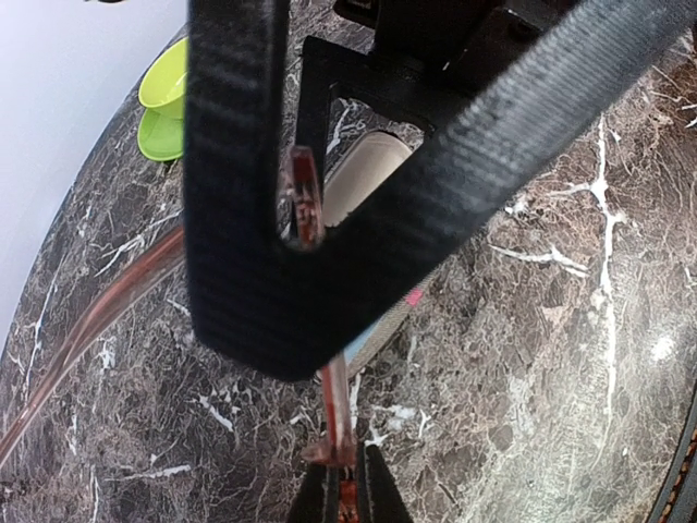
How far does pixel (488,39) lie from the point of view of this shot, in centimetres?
About 7.6 cm from the camera.
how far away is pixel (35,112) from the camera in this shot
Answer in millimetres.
That's 361 mm.
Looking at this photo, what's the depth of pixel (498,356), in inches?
I'd say 8.5 in.
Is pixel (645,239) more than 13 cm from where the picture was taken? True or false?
true
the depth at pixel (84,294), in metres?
Looks like 0.346 m.
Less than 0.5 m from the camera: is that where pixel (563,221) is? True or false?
true
